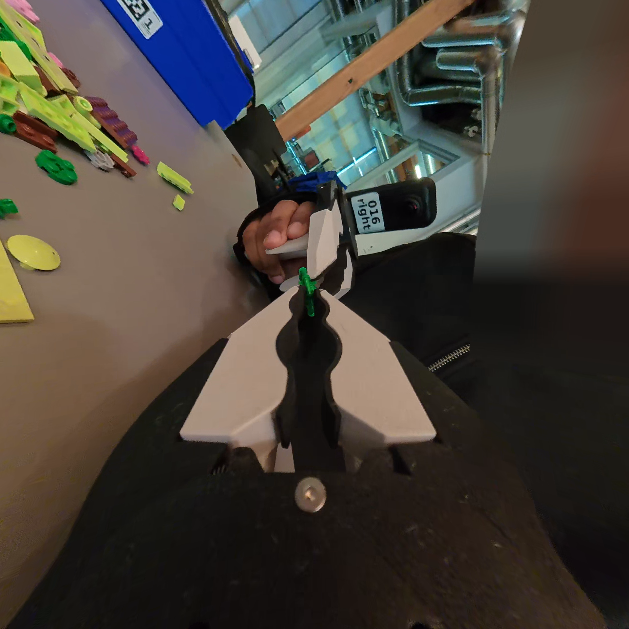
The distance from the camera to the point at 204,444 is 0.06 m.
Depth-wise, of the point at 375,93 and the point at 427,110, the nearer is the point at 427,110.
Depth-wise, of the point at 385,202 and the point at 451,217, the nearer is the point at 385,202.
